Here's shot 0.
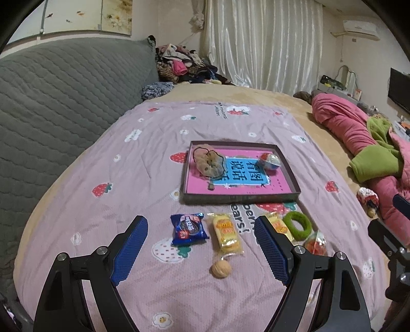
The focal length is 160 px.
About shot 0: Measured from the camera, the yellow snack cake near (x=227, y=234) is 28 cm away.
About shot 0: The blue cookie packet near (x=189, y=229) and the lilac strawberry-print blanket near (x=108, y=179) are 29 cm apart.
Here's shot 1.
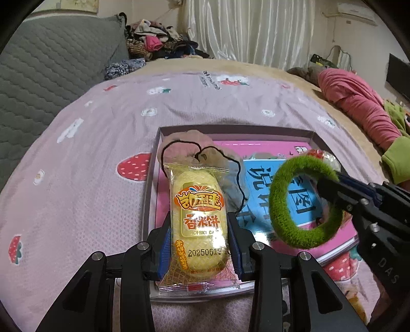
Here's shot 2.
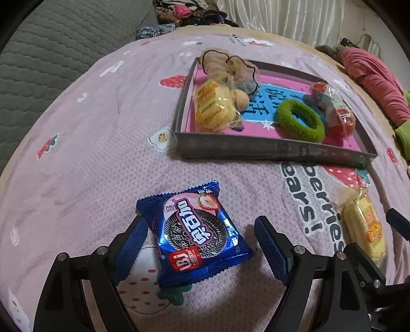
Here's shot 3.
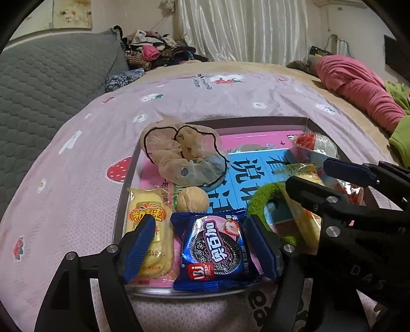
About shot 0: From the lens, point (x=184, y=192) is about 37 cm away.
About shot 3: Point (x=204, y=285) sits 10 cm from the camera.
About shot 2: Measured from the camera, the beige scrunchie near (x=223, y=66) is 21 cm away.
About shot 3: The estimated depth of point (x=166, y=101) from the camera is 38 cm.
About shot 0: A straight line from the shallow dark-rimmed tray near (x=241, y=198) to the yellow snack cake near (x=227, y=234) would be 11 cm long.
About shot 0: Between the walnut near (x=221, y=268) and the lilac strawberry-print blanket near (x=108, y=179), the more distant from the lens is the lilac strawberry-print blanket.
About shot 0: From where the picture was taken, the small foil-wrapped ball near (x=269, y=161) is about 43 cm away.
